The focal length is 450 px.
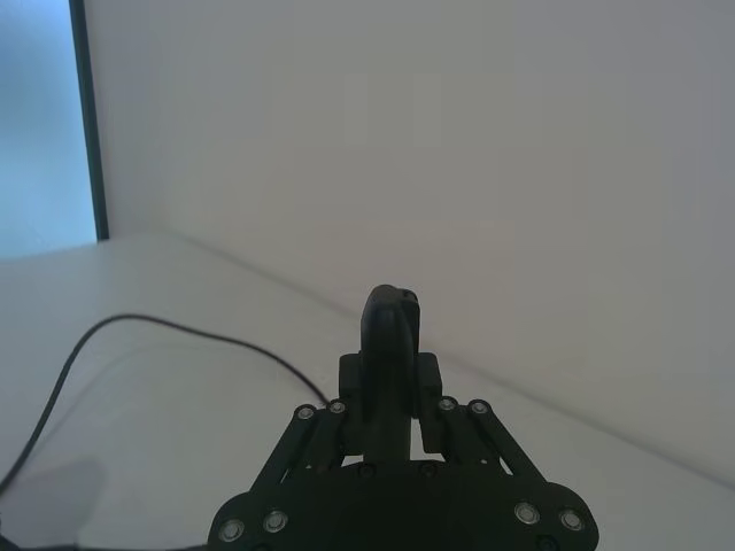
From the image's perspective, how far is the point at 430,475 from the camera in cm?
11.0

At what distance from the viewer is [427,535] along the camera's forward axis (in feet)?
0.31

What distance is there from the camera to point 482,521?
0.318ft

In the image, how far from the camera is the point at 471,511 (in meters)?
0.10

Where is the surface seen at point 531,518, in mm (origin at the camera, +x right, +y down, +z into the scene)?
(36, 53, 97)

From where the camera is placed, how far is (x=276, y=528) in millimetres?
97

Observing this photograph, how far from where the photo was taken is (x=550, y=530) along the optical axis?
9.4 centimetres

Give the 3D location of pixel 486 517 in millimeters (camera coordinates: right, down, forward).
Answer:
(27, 53, 98)

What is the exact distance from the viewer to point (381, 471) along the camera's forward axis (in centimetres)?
11.1

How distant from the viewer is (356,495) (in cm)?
10.5

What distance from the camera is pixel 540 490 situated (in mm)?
104

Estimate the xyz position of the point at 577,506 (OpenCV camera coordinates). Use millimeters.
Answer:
(47, 52, 100)
